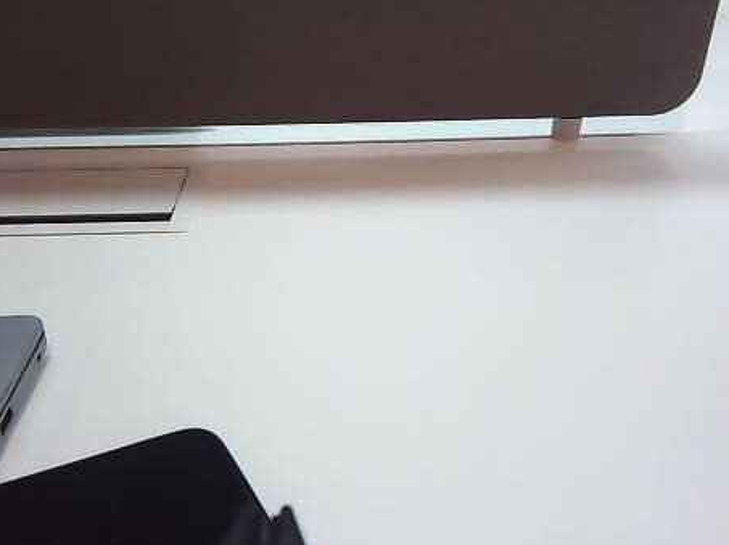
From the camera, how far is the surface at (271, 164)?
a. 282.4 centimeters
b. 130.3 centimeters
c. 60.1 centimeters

c. 60.1 centimeters

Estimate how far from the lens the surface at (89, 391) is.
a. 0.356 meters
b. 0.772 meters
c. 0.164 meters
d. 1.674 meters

a. 0.356 meters

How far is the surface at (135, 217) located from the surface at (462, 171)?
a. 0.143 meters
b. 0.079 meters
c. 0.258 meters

c. 0.258 meters

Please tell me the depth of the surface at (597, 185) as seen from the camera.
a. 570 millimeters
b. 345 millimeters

a. 570 millimeters

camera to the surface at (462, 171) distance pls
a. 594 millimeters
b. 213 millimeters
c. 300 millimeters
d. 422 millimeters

a. 594 millimeters

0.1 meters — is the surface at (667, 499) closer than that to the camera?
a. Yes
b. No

b. No

